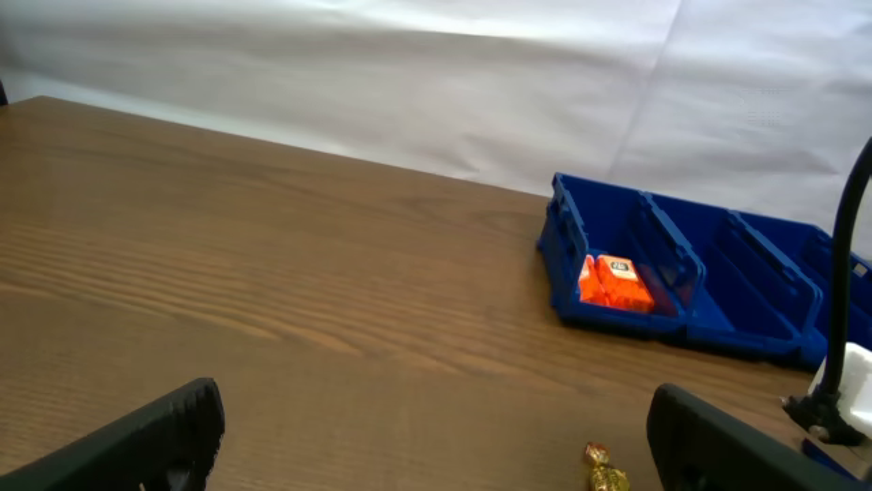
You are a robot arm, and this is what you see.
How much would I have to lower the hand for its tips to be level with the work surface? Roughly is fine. About 16 cm
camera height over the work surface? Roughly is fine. About 25 cm
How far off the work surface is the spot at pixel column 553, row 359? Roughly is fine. About 0 cm
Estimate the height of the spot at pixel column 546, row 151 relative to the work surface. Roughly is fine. About 7 cm
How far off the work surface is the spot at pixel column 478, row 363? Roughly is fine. About 0 cm
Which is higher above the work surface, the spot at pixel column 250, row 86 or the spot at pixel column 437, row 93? The spot at pixel column 437, row 93
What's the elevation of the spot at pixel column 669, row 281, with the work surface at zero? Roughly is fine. About 5 cm
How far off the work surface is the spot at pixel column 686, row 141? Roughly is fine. About 12 cm
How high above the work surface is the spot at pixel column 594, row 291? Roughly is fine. About 3 cm
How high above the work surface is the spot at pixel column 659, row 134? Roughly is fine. About 12 cm
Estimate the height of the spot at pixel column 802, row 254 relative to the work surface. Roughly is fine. About 6 cm
